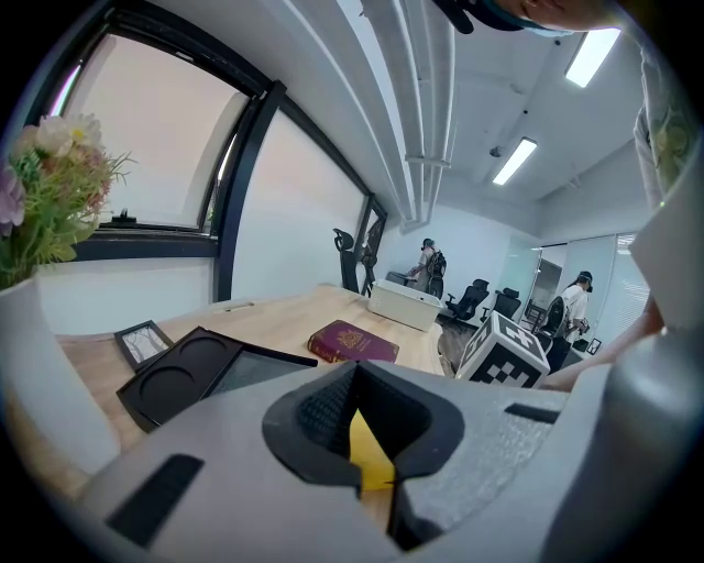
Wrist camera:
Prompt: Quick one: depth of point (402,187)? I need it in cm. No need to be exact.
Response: That's 204 centimetres.

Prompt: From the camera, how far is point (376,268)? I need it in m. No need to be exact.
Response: It's about 3.18 metres away.

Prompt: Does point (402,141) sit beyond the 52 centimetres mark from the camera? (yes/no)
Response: yes

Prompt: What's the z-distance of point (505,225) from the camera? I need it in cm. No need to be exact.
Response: I'd estimate 291 centimetres.

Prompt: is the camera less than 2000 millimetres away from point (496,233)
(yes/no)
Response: no

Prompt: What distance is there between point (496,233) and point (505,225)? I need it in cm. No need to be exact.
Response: Somewhere around 31 centimetres.

